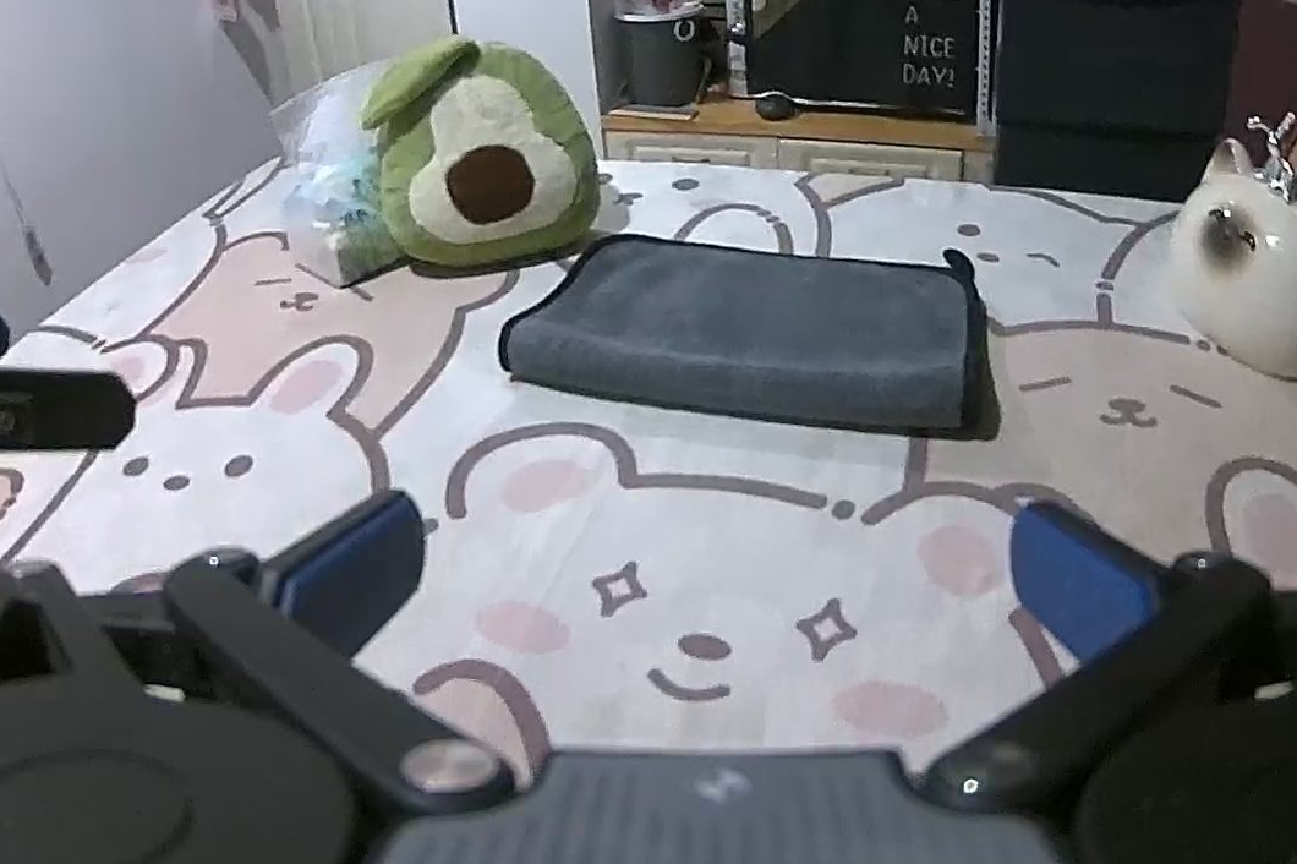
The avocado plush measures 0.168 m across.
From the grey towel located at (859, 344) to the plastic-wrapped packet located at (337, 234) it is 0.413 m.
